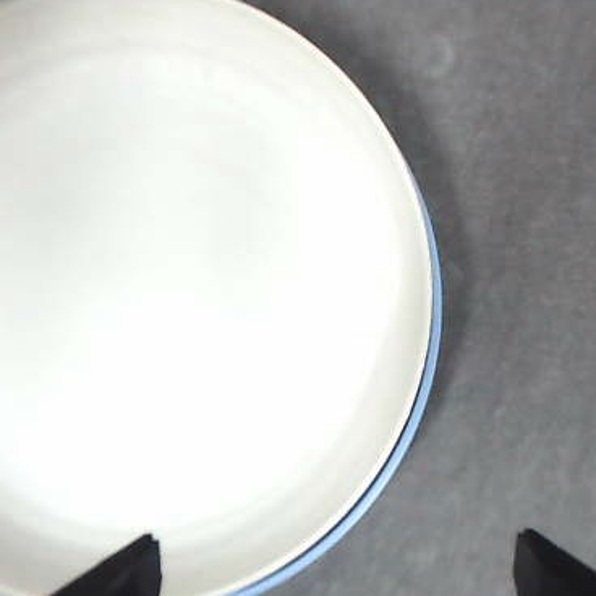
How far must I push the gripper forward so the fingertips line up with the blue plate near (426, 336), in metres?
0.119 metres
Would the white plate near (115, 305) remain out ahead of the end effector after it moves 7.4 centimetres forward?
Yes
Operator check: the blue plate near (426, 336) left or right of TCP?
Right
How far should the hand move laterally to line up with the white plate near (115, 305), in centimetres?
8.1 centimetres left
